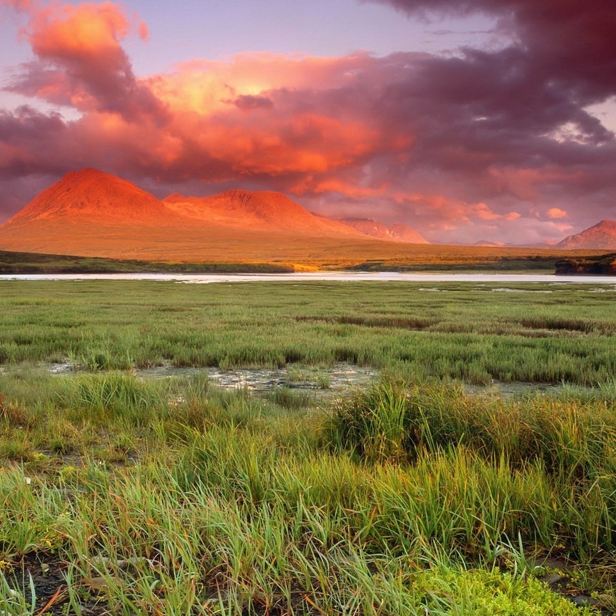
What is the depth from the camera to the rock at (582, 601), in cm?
304.1
